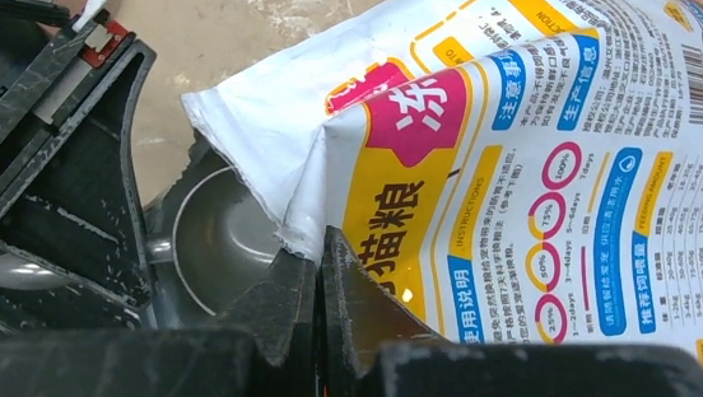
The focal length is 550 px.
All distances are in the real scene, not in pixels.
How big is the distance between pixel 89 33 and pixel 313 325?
0.566 ft

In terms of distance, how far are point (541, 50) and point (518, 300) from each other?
8.8 cm

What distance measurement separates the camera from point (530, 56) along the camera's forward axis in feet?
0.603

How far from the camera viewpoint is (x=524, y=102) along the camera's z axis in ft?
0.605

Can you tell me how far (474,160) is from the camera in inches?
7.12

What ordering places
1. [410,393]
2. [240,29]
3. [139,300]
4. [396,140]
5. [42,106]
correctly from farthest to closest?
[240,29] > [139,300] > [42,106] > [396,140] > [410,393]

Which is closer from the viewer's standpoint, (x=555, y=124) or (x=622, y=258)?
(x=555, y=124)

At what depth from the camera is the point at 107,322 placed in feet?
1.360

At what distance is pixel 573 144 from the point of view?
204 millimetres

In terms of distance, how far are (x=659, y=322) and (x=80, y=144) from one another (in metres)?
0.251

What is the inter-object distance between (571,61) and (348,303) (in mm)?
143

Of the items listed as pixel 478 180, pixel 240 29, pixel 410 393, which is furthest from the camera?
pixel 240 29

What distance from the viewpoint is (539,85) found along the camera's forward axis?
18.6 cm

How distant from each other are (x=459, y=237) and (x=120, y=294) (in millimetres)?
159

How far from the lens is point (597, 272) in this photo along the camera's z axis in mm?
221

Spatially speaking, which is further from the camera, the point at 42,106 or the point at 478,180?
the point at 42,106

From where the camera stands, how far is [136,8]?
43.6 centimetres

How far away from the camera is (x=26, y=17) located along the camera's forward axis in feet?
0.696

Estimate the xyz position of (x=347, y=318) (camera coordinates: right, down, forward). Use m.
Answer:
(-0.001, 0.018, 0.086)

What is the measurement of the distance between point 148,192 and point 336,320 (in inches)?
14.65

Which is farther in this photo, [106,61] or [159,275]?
[159,275]

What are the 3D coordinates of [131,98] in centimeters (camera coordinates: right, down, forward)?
(-9.1, -4.1, 22.2)

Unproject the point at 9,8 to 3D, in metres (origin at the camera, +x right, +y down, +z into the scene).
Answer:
(-0.136, -0.076, 0.209)
